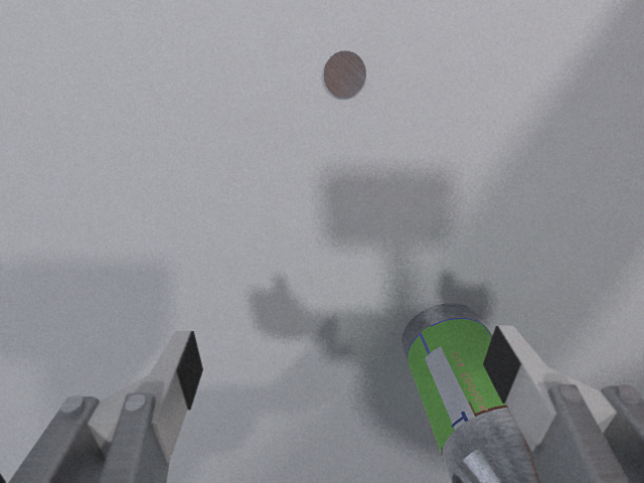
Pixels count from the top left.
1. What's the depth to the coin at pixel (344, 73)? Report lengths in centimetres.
The coin at pixel (344, 73) sits about 17.0 centimetres away.
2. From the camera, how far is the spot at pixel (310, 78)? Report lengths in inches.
Somewhere near 6.8 inches.
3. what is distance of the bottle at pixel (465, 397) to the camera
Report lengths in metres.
0.185 metres, roughly.
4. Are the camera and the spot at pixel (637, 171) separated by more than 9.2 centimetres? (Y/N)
Y
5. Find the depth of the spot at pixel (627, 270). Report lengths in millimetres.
That's 242 millimetres.
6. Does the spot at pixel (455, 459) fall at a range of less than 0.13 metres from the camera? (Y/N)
N
